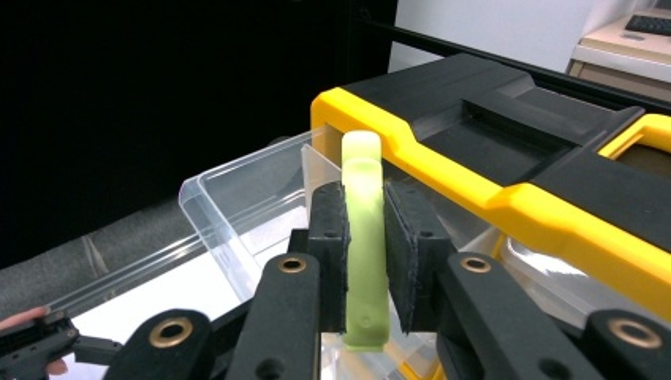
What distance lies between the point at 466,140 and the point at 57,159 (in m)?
1.383

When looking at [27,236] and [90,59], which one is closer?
[90,59]

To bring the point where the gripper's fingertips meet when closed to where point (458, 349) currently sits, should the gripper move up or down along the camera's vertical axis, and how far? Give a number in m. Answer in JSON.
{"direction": "down", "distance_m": 0.026}

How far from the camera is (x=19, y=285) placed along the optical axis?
1234 millimetres

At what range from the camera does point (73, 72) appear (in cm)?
103.8

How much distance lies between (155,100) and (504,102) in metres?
1.294

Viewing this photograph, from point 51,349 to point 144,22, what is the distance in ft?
3.638

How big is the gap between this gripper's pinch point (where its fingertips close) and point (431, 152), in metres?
0.078

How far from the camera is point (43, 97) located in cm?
102.9

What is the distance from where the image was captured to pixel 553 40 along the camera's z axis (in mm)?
1089

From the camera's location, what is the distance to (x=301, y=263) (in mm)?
70

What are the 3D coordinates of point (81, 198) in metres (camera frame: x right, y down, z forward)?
(-0.933, 0.033, 1.257)

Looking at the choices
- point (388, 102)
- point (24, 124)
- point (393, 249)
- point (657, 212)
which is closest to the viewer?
point (393, 249)

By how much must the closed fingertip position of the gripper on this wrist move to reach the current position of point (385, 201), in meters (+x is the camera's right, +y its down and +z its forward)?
(0.006, -0.003, -0.012)

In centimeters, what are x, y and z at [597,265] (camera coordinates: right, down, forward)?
(9.5, 2.7, 12.3)

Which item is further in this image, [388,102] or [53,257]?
[53,257]

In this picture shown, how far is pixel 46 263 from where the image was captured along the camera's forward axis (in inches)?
51.84

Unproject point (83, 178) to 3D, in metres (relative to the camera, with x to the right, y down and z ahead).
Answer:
(-0.904, -0.041, 1.225)

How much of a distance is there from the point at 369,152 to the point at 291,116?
1.584m

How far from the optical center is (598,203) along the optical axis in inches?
5.35

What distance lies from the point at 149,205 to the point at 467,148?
154.8cm

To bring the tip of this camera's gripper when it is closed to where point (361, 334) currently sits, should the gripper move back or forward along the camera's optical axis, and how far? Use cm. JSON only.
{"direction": "back", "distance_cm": 2.4}

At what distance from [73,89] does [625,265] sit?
1360 mm

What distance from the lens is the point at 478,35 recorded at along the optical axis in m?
1.240

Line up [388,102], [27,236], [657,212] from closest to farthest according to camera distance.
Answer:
1. [657,212]
2. [388,102]
3. [27,236]

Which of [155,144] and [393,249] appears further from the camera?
[155,144]

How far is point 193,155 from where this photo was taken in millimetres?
1450
